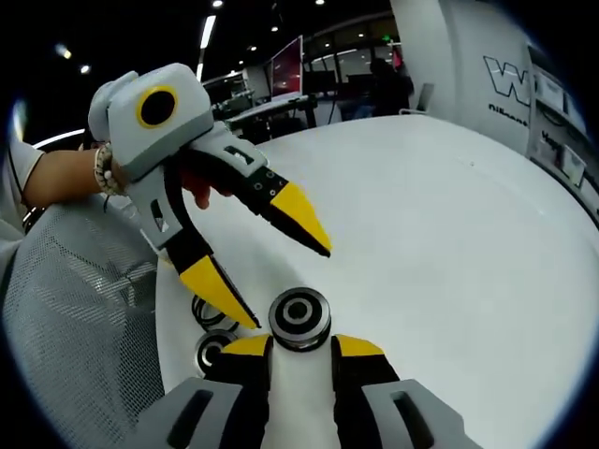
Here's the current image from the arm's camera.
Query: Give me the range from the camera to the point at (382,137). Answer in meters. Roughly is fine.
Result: 0.43 m
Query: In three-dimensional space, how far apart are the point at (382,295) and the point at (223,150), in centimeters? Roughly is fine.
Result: 16 cm
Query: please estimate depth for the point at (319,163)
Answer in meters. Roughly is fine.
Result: 0.34 m
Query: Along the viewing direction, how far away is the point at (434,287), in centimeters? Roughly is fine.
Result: 13 cm
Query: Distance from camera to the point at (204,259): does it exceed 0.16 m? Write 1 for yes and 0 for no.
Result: 0
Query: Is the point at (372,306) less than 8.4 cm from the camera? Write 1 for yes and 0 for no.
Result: 0
